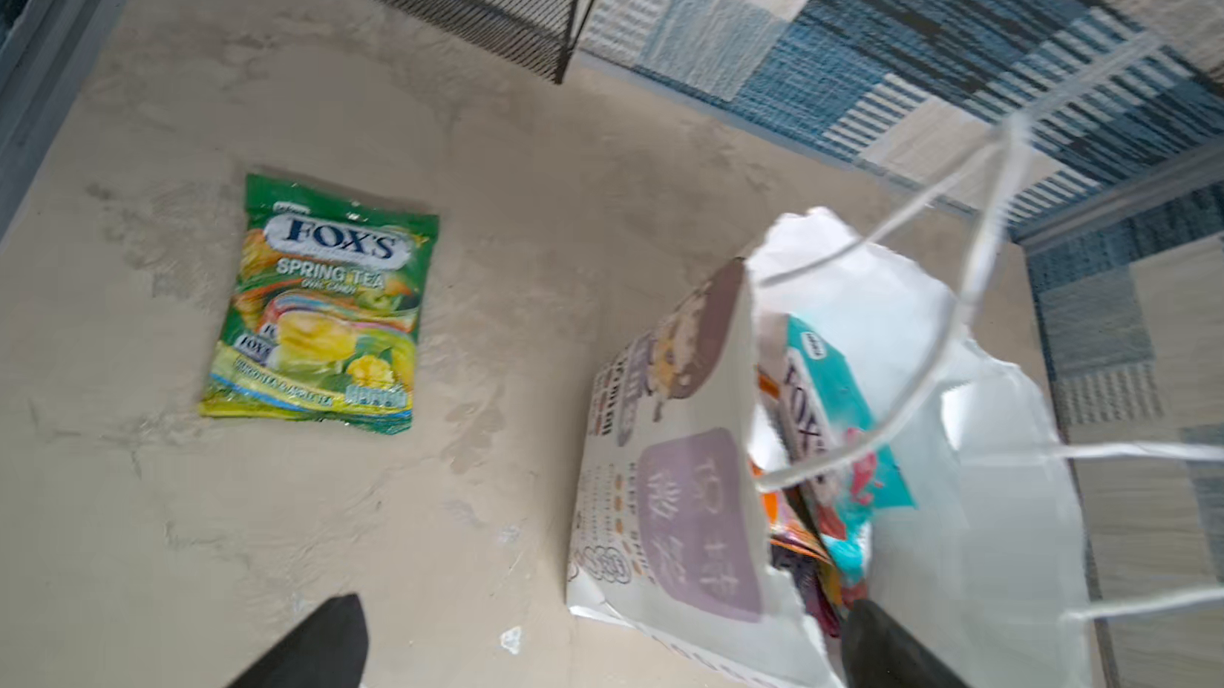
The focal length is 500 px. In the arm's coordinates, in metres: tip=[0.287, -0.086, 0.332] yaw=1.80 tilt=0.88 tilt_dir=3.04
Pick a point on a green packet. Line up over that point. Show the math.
Green packet: at (313, 354)
Going straight down, the gripper lands at: (440, 563)
Error right in the picture ~ -0.101 m
Error up in the picture ~ 0.131 m
Picture right, in the arm's axes = (cos(yaw), sin(yaw)) = (cos(1.80), sin(1.80)) = (-0.227, 0.974)
Picture up, in the arm's axes = (-sin(yaw), cos(yaw)) = (-0.974, -0.227)
Move = error right * picture right + error up * picture up = -0.101 * (-0.227, 0.974) + 0.131 * (-0.974, -0.227) = (-0.105, -0.128) m
Target = tip + move = (0.287, -0.086) + (-0.105, -0.128) = (0.182, -0.214) m
Distance to move = sqrt((-0.105)**2 + (-0.128)**2) = 0.166 m
Lined up before moving (within 0.02 m)? 0.166 >= 0.02, so no
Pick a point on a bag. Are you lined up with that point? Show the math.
Bag: at (977, 558)
Going straight down, the gripper lands at: (440, 563)
Error right in the picture ~ 0.260 m
Error up in the picture ~ 0.004 m
Picture right, in the arm's axes = (cos(yaw), sin(yaw)) = (cos(1.80), sin(1.80)) = (-0.227, 0.974)
Picture up, in the arm's axes = (-sin(yaw), cos(yaw)) = (-0.974, -0.227)
Move = error right * picture right + error up * picture up = 0.260 * (-0.227, 0.974) + 0.004 * (-0.974, -0.227) = (-0.063, 0.252) m
Target = tip + move = (0.287, -0.086) + (-0.063, 0.252) = (0.224, 0.166) m
Distance to move = sqrt((-0.063)**2 + 0.252**2) = 0.260 m
Lined up (within 0.02 m)? 0.260 >= 0.02, so no
